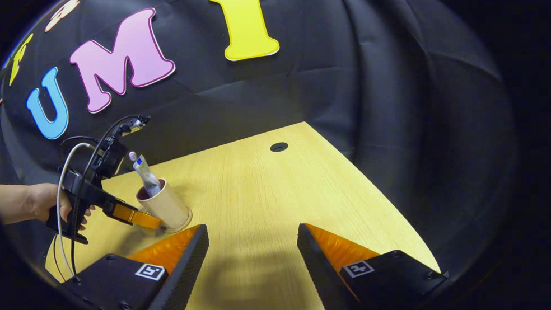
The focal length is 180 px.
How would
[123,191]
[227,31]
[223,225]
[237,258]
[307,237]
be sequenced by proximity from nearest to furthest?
1. [307,237]
2. [237,258]
3. [223,225]
4. [227,31]
5. [123,191]

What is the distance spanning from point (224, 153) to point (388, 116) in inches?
21.77

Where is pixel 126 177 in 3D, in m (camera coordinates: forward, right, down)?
(0.541, -0.593, 0.110)

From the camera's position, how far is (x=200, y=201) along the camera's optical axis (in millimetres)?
369

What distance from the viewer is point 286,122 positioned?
0.60 metres

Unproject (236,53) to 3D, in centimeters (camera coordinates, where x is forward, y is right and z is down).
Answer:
(42.2, -9.8, -32.3)

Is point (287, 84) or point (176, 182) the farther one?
point (287, 84)

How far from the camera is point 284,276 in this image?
0.642 feet

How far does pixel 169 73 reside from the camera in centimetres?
40.7

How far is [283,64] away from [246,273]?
56.8 cm

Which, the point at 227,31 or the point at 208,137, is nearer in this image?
the point at 227,31

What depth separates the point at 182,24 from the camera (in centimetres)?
32.2

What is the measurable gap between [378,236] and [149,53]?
0.71 metres

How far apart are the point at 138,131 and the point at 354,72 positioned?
777 millimetres

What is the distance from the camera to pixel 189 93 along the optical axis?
0.47m

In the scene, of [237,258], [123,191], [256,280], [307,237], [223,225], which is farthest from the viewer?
[123,191]

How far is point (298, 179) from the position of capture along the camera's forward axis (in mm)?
379

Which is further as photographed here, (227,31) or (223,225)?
(227,31)

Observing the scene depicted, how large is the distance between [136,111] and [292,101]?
0.52 metres

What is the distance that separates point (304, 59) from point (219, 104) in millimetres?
312

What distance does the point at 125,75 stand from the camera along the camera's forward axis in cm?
35.0

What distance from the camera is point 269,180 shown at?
394 mm

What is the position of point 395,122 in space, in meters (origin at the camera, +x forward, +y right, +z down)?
(0.485, 0.398, -0.111)
